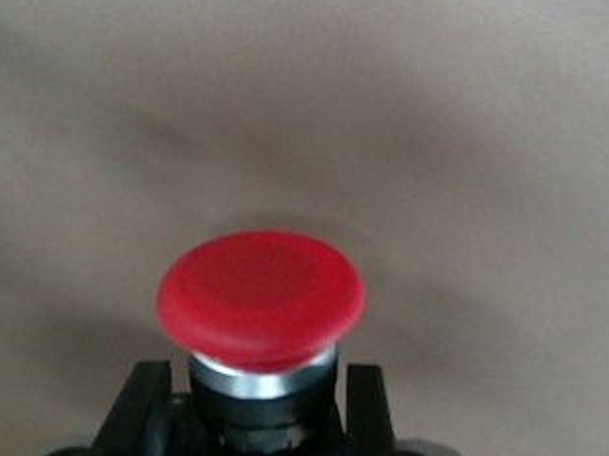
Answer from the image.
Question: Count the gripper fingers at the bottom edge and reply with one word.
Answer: Two

Question: Relative to the camera, is pixel (46,427) nearer than pixel (337,139)? Return a boolean.
Answer: False

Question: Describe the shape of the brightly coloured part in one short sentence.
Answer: It is a round, flattened dome like a mushroom cap.

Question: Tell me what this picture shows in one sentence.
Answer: A red mushroom-shaped push button with a silver ring and a black base sits between dark gripper fingers, in front of a blurry, plain greyish-beige surface.

Question: At what distance from the camera does pixel (551,2) appear, in meters? No need to be exact. Digits only.
Answer: 0.17

Question: Can you tell me which is farther away, the button at (259,290) or pixel (463,32)?
Answer: pixel (463,32)

Question: Does pixel (20,443) or pixel (96,16) sit farther from the camera?
Answer: pixel (20,443)

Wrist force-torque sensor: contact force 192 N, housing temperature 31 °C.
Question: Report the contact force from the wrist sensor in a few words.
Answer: 192 N

